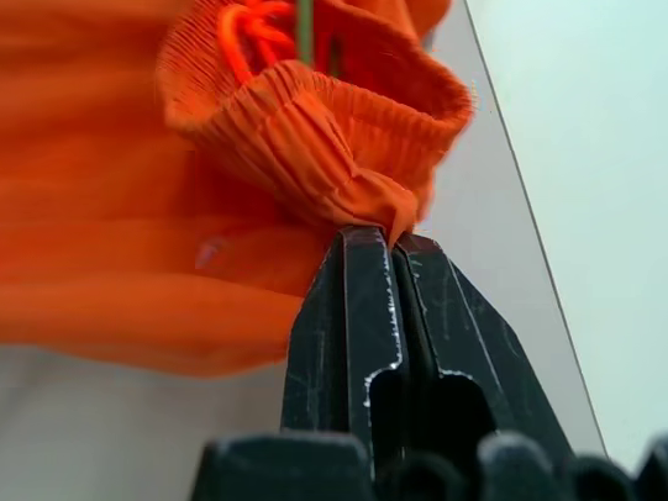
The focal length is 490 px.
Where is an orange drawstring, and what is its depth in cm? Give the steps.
Pixel: (250, 17)
Edge pixels: (218, 34), (286, 2)
Size in pixels = sqrt((286 - 218)**2 + (34 - 2)**2) = 75 px
Physical size ~ 2.0 cm
Distance from the camera = focal length * physical size / size in pixels = 490 * 2.0 / 75 = 13.1 cm
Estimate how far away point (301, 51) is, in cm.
11.8
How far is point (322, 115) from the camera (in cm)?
9.5
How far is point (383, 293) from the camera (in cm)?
6.7
